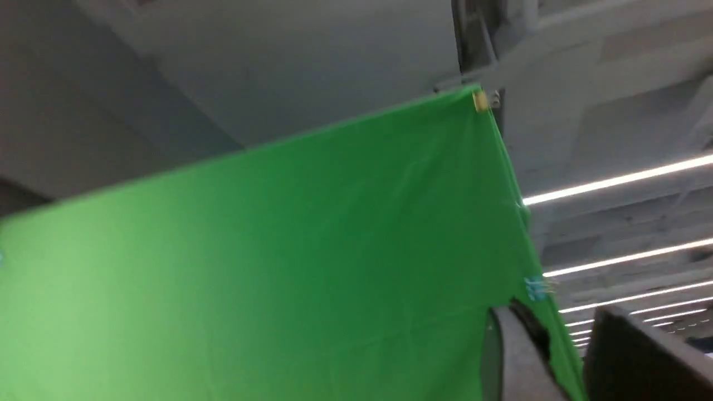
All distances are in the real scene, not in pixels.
Measured point to point, the spot at (664, 363) and the spot at (527, 357) are 0.9 inches apart.
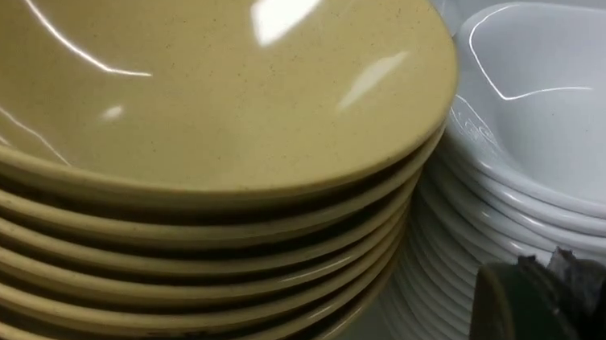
Measured point to point, the spot at (461, 122) and the spot at (45, 203) are 6.2 inches apart.
